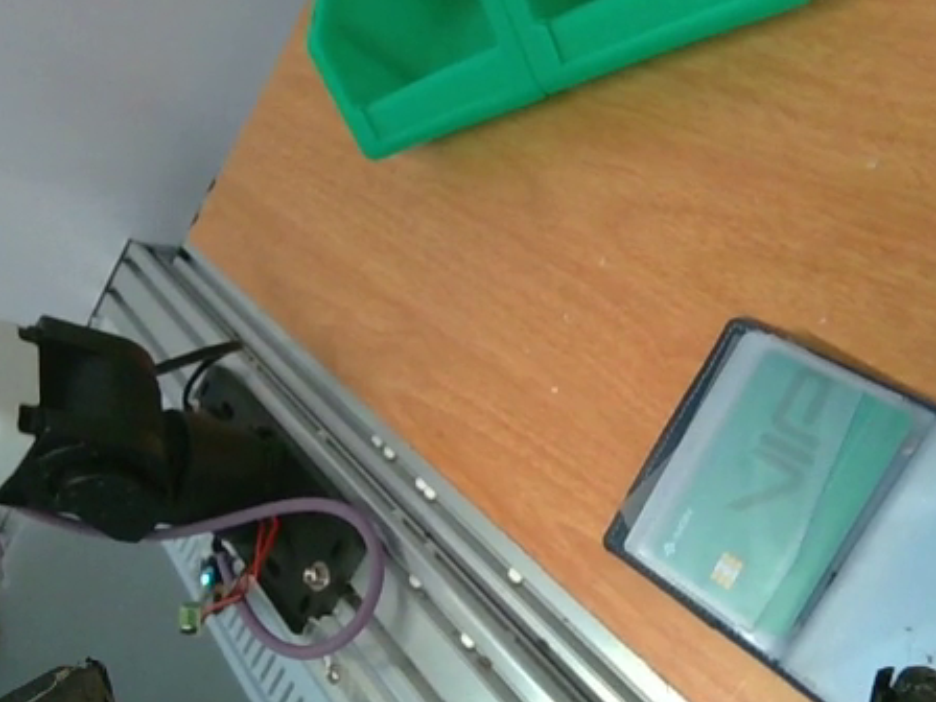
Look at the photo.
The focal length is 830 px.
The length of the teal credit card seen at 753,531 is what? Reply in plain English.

9.0 centimeters, roughly.

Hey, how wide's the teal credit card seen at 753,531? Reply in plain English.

Looks like 5.6 centimeters.

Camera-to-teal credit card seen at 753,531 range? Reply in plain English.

The depth is 28.2 centimeters.

